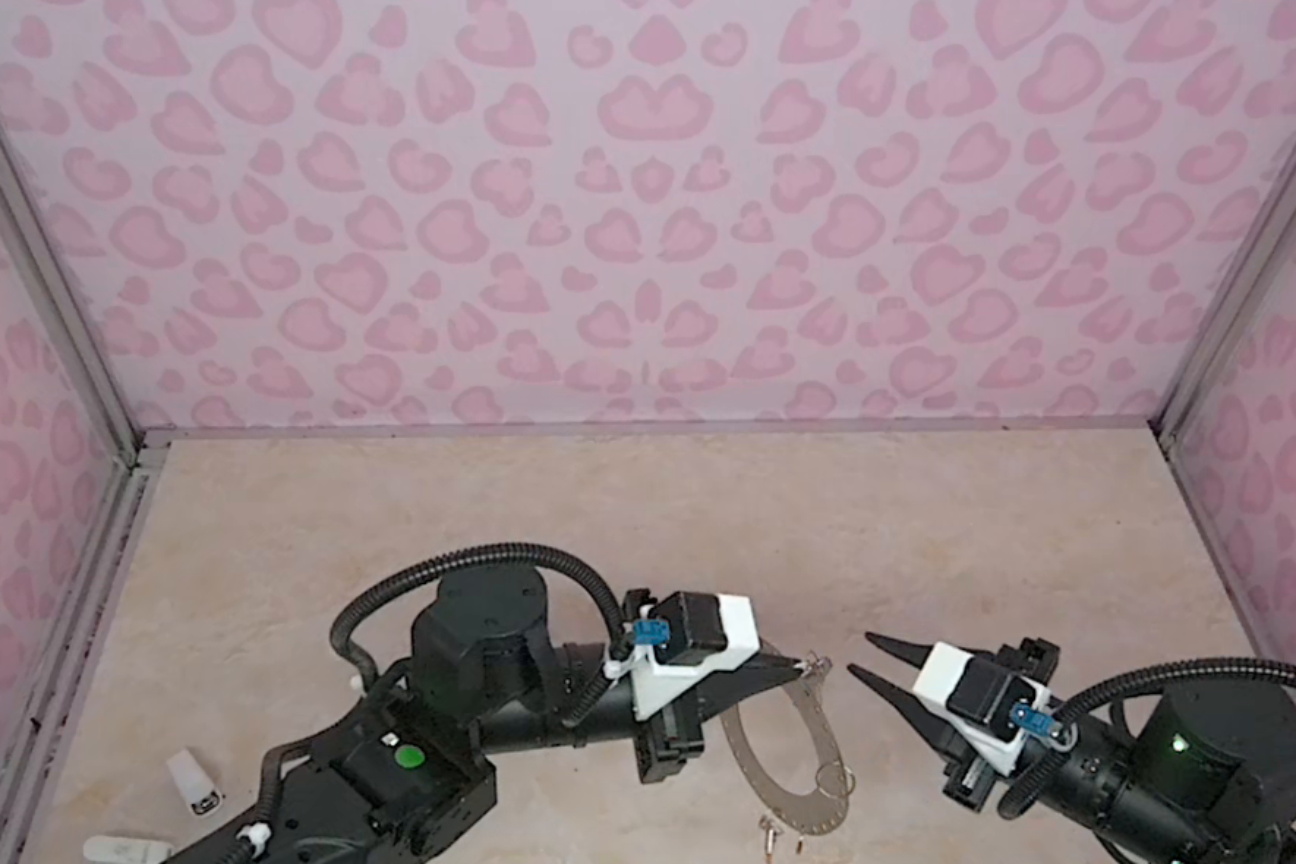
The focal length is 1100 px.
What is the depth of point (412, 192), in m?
1.043
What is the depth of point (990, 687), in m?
0.527
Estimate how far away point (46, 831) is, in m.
0.947
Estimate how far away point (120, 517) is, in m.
1.199
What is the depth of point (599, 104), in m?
0.983
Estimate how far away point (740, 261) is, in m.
1.108
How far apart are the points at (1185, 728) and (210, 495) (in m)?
0.980
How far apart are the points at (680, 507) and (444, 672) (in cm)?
64.7
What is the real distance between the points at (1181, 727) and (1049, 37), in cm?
67.0
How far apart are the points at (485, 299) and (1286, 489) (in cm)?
82.8
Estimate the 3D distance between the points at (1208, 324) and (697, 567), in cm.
60.3
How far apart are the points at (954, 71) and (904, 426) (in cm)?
41.1
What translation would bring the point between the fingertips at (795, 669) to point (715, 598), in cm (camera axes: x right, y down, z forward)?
-5.9, -4.9, -9.6
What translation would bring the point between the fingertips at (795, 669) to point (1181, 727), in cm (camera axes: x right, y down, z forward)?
15.6, 0.9, -13.7
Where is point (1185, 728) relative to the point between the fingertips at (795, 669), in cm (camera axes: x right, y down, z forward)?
15.6, 0.9, -14.1
